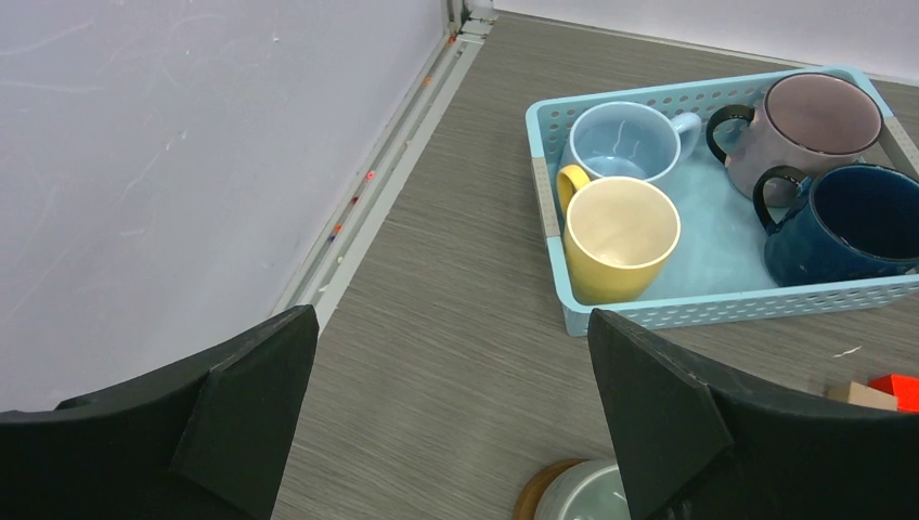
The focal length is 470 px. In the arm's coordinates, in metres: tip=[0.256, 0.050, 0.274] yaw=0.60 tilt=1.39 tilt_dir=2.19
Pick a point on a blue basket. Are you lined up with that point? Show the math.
Blue basket: pixel (722, 278)
Spot straight below the gripper: (484, 446)
Error right in the picture ≈ 0.216 m
Error up in the picture ≈ 0.136 m
Picture right, in the arm's axes = (cos(yaw), sin(yaw)) = (cos(0.60), sin(0.60)) = (0.825, 0.565)
Picture up, in the arm's axes = (-sin(yaw), cos(yaw)) = (-0.565, 0.825)
Move = error right × picture right + error up × picture up = 0.216 × (0.825, 0.565) + 0.136 × (-0.565, 0.825) = (0.101, 0.234) m
Target = tip + move = (0.256, 0.050) + (0.101, 0.234) = (0.357, 0.284) m
Distance to move = √(0.101² + 0.234²) = 0.255 m
Lined up (within 0.02 m)? 0.255 ≥ 0.02, so no
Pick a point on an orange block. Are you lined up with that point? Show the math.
Orange block: pixel (897, 385)
Spot straight below the gripper: (484, 446)
Error right in the picture ≈ 0.306 m
Error up in the picture ≈ 0.033 m
Picture right, in the arm's axes = (cos(yaw), sin(yaw)) = (cos(0.60), sin(0.60)) = (0.825, 0.565)
Picture up, in the arm's axes = (-sin(yaw), cos(yaw)) = (-0.565, 0.825)
Move = error right × picture right + error up × picture up = 0.306 × (0.825, 0.565) + 0.033 × (-0.565, 0.825) = (0.234, 0.200) m
Target = tip + move = (0.256, 0.050) + (0.234, 0.200) = (0.490, 0.250) m
Distance to move = √(0.234² + 0.200²) = 0.308 m
Lined up (within 0.02 m)? 0.308 ≥ 0.02, so no
